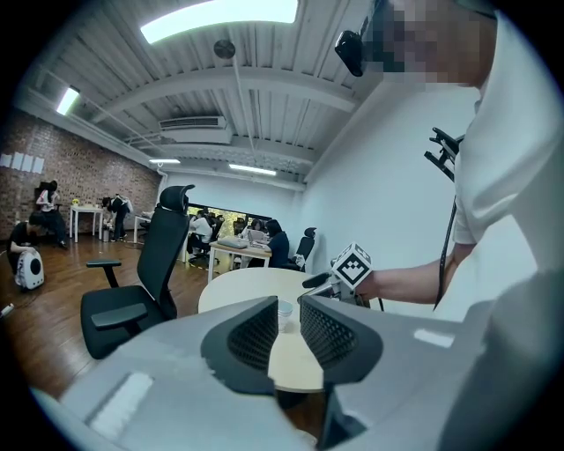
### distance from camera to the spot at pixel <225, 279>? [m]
~0.738 m

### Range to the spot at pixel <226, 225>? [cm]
~360.7 cm

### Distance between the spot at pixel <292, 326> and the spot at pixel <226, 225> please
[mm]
~3608 mm

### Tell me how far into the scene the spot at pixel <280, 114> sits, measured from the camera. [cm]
~173.5 cm

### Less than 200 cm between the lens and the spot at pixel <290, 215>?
no

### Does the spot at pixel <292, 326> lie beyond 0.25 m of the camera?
yes

